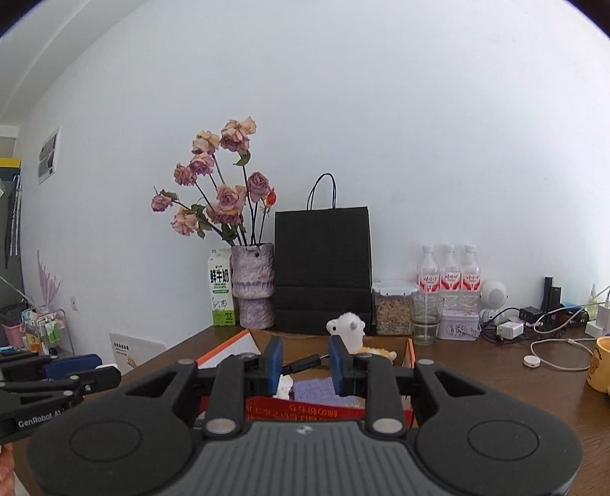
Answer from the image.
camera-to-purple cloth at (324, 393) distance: 43.3 centimetres.
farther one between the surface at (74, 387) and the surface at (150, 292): The surface at (150, 292).
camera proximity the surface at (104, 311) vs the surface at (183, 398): The surface at (183, 398).
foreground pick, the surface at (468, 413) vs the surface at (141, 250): The surface at (468, 413).
